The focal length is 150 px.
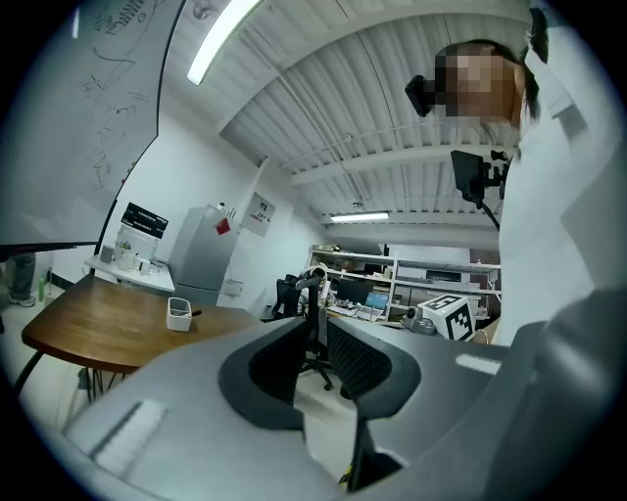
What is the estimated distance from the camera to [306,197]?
11.504 ft

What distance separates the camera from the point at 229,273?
1939 mm

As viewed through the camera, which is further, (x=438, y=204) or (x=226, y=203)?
(x=438, y=204)

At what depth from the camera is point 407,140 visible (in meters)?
1.451

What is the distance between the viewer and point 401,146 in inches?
60.87

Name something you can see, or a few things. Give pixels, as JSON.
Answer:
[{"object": "holder", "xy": [179, 314]}]

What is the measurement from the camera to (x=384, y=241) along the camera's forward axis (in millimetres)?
3489

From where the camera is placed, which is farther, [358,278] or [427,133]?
[358,278]

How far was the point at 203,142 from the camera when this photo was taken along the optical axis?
156.9 centimetres

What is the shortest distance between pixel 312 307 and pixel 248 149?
2.733 m

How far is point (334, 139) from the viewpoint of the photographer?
175.4cm

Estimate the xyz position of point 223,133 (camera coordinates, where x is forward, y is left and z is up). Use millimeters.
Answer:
(1786, 1449, 1837)

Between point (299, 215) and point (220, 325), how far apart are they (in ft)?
9.731

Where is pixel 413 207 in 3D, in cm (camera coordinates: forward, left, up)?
(265.1, -204.2, 82.7)

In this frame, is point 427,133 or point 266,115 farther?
point 266,115

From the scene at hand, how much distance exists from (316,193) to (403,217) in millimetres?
2009

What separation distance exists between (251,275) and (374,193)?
269.1cm

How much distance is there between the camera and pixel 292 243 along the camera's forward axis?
3201 millimetres
